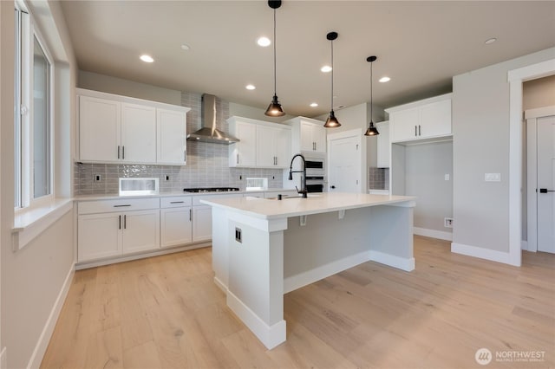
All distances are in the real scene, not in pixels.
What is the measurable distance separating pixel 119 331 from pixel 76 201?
1861 millimetres

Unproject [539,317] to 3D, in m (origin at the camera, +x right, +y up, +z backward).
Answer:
(2.10, -1.07, -1.87)

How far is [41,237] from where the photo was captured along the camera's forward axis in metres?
1.59

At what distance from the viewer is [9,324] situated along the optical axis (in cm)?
108

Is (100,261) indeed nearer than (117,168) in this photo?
Yes

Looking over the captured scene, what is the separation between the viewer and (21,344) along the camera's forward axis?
120cm

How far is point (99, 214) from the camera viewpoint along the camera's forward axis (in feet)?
9.71

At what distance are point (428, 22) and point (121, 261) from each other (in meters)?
4.57

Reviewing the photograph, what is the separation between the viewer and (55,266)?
195 cm

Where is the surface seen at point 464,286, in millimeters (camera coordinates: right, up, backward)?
(1939, -1057, -2424)

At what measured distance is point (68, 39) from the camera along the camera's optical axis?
246 centimetres

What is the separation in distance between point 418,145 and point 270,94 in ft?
9.99

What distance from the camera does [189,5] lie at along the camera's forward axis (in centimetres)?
210

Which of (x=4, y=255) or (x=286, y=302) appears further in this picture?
(x=286, y=302)

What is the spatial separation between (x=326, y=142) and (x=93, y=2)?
4.42 metres

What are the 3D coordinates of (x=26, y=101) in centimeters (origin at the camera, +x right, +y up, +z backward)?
(-184, 61, -171)

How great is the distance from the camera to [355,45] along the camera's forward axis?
271cm

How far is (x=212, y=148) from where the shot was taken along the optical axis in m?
4.47

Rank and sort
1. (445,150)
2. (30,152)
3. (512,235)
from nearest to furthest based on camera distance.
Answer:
1. (30,152)
2. (512,235)
3. (445,150)

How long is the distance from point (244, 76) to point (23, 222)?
3.05 m

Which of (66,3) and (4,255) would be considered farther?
(66,3)

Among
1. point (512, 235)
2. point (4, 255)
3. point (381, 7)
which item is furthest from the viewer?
point (512, 235)

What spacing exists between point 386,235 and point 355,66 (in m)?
2.32
